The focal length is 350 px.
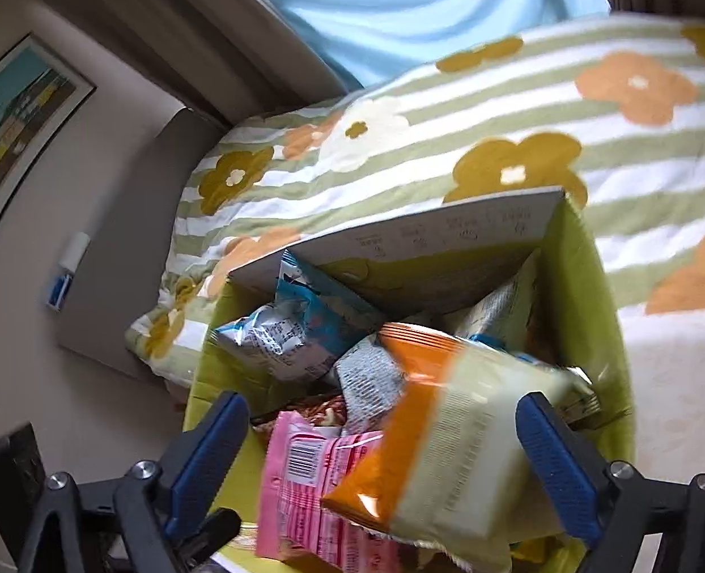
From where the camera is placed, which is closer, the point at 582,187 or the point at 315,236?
the point at 315,236

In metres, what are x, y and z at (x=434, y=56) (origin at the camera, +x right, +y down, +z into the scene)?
(0.289, -0.876, 1.083)

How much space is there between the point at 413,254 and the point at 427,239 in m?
0.019

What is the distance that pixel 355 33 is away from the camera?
3.527ft

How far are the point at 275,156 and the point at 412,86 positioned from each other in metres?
0.479

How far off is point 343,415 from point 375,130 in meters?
0.796

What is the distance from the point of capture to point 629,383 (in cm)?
10.6

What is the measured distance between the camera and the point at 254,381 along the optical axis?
1.030 feet

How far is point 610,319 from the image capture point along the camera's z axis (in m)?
0.122

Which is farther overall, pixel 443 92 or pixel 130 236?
pixel 130 236

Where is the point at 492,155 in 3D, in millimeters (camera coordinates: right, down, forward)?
(265, -257, 600)

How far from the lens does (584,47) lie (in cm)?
56.1

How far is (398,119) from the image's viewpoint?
826 mm

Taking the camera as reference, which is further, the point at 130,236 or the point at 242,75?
the point at 242,75

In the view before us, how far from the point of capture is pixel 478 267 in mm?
229

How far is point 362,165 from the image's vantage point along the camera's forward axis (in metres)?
0.823

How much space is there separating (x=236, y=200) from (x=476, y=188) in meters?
0.709

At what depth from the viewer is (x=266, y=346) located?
274 millimetres

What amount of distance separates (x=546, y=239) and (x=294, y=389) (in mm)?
241

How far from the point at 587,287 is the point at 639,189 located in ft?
1.477

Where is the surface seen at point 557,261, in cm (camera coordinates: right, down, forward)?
(11.7, -1.6, 17.6)

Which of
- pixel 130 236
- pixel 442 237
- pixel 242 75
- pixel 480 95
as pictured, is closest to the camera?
pixel 442 237

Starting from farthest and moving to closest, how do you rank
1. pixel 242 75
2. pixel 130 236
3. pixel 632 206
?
pixel 242 75, pixel 130 236, pixel 632 206
